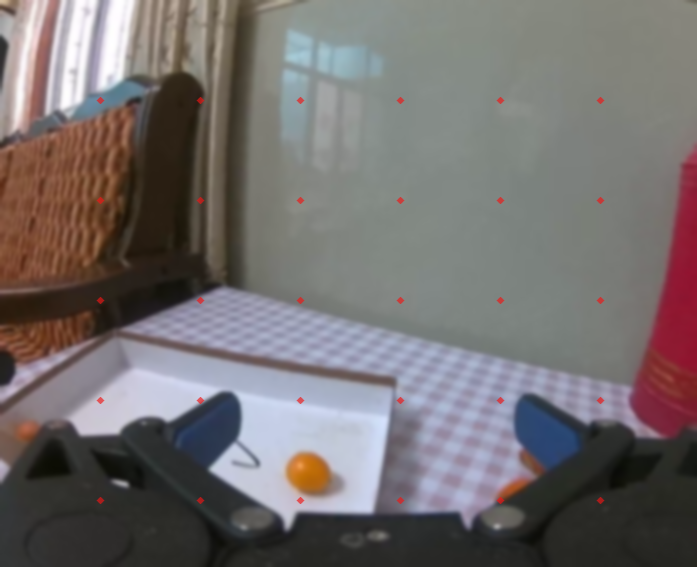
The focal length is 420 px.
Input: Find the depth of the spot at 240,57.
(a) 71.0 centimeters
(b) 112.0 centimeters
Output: (a) 71.0 centimeters
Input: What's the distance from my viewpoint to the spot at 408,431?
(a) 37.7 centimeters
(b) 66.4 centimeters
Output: (a) 37.7 centimeters
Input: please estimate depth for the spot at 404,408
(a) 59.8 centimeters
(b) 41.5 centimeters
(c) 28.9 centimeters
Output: (b) 41.5 centimeters
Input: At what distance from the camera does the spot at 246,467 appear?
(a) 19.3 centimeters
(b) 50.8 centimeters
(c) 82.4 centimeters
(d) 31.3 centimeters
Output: (d) 31.3 centimeters
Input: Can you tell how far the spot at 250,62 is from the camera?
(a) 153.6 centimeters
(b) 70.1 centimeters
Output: (b) 70.1 centimeters
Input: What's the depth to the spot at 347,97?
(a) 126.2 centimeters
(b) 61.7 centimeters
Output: (b) 61.7 centimeters
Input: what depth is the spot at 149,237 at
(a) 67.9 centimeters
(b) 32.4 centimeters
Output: (a) 67.9 centimeters
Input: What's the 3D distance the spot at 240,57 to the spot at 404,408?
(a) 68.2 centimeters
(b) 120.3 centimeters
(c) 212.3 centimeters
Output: (a) 68.2 centimeters
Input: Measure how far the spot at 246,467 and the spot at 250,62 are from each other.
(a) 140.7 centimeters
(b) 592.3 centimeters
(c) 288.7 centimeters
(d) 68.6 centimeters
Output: (d) 68.6 centimeters
